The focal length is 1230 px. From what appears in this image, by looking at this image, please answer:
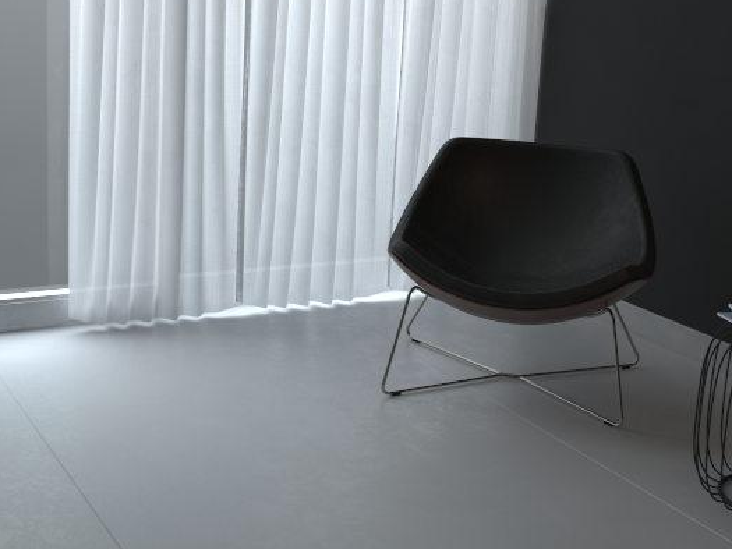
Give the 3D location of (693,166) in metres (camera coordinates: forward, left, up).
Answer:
(4.08, -1.07, 0.36)

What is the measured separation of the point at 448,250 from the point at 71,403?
1.25 m

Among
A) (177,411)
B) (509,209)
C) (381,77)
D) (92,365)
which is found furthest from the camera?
(381,77)

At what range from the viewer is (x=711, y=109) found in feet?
13.1

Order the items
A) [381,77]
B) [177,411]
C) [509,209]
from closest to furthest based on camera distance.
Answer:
[177,411], [509,209], [381,77]

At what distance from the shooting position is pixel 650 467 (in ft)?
10.8

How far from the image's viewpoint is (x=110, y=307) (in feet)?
13.5

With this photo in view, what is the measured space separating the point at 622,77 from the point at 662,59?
20 centimetres

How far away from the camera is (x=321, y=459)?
10.5 feet

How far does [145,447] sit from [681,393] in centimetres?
166

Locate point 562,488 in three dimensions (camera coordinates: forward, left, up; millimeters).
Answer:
(3122, -484, -527)

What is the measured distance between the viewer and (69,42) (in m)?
3.92

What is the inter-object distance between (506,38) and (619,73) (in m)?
0.47

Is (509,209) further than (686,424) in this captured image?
Yes

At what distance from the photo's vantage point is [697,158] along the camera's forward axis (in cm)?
406

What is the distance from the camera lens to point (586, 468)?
3.25 meters

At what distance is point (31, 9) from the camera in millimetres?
3827

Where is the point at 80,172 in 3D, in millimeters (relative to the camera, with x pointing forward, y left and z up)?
(3940, 928, 332)

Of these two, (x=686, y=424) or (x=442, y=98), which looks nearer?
(x=686, y=424)

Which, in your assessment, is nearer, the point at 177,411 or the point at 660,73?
the point at 177,411

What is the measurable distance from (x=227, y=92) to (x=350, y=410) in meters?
1.24

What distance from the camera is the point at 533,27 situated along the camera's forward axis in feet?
15.2

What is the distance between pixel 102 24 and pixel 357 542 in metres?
1.88
